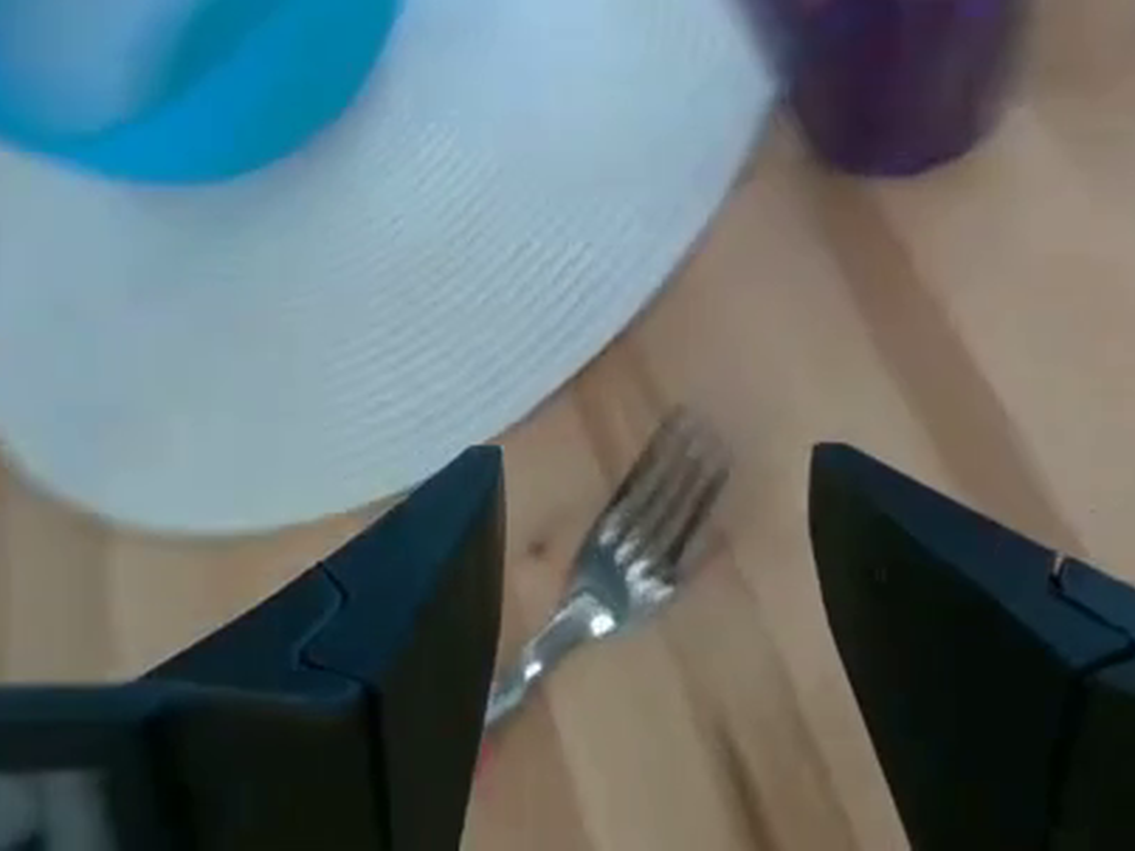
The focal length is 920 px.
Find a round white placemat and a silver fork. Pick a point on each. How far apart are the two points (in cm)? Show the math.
Round white placemat: pixel (240, 345), depth ≈ 30.8 cm
Silver fork: pixel (635, 556), depth ≈ 23.4 cm
Gap in the image plane ≈ 13.9 cm
Depth gap = 30.8 − 23.4 = 7.4 cm
Straight-line distance = √(gap in the image plane² + depth gap²) = √(13.9² + 7.4²) = 15.7 cm
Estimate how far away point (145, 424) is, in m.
0.310
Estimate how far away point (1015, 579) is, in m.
0.072
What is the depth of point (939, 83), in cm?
20.8
